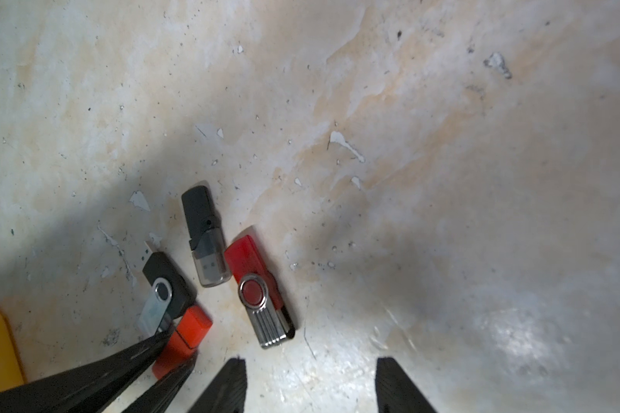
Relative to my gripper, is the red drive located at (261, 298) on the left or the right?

left

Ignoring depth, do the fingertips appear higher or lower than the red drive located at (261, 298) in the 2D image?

The fingertips are lower in the 2D image.

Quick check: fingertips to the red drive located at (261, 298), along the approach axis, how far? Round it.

4 cm or so.

